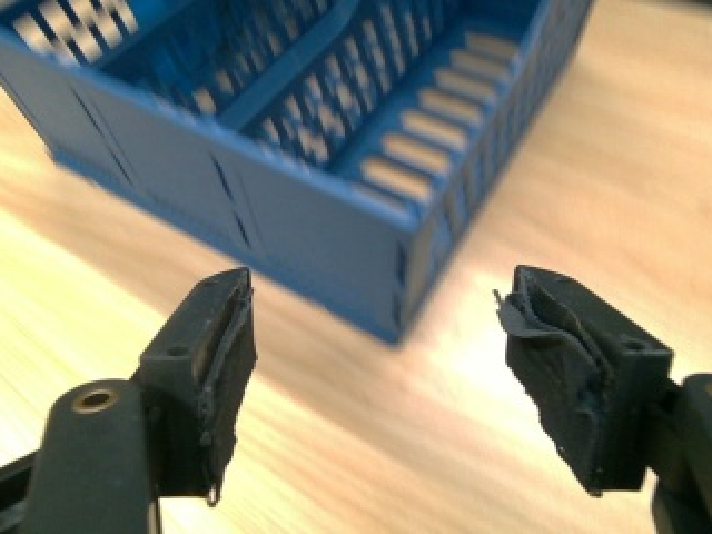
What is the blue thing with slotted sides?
It is a blue plastic basket or rack with slots and a divider.
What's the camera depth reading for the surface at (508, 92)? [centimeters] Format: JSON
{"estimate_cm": 19.9}
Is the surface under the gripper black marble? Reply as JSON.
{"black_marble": false, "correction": "The surface is light, with a wood-grain look."}
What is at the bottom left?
A black gripper finger
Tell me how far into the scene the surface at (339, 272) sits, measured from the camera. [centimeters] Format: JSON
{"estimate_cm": 20.4}
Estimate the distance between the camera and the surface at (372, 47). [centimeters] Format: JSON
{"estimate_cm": 30.6}
